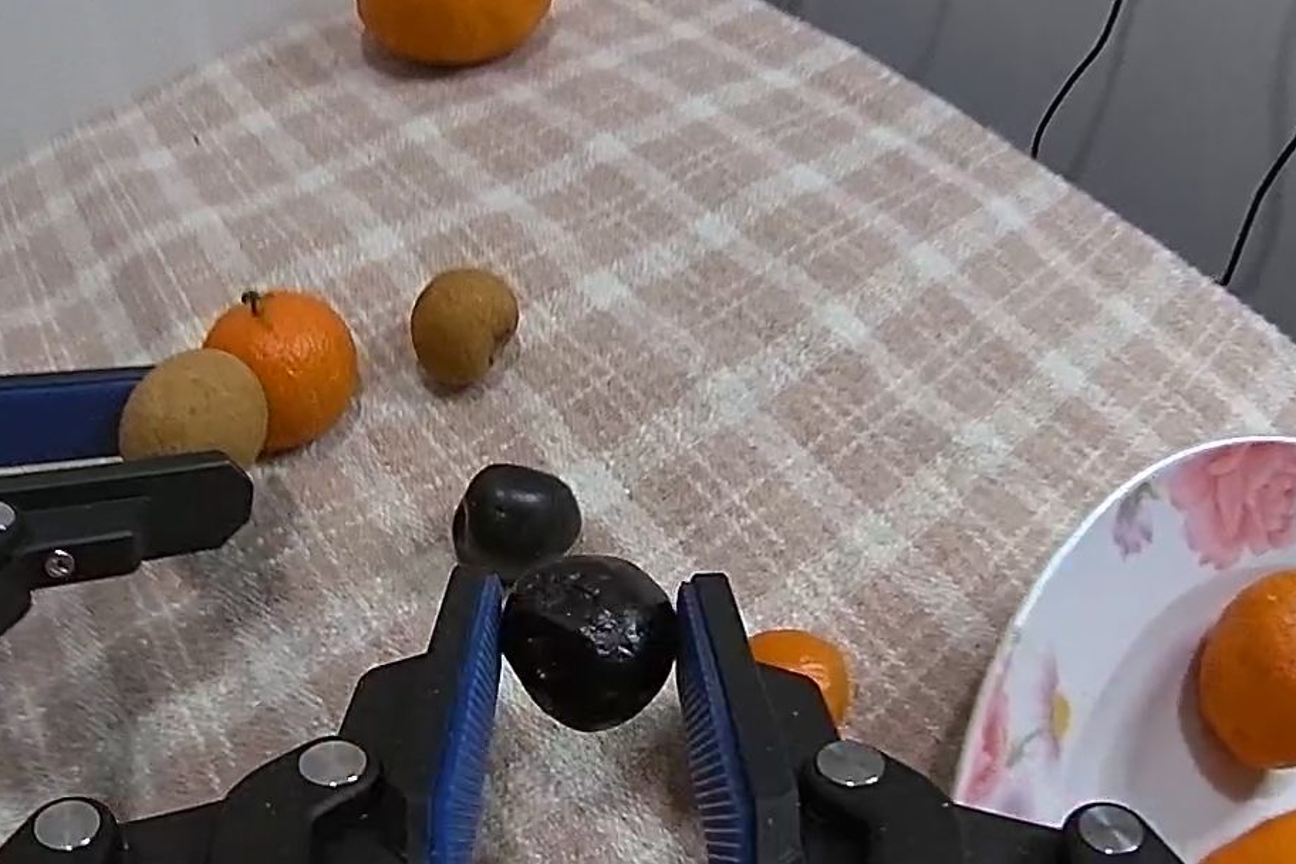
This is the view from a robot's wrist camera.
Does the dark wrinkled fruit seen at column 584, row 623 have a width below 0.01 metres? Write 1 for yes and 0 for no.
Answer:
0
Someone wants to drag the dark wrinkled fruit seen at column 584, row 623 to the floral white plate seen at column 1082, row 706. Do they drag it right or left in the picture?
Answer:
right
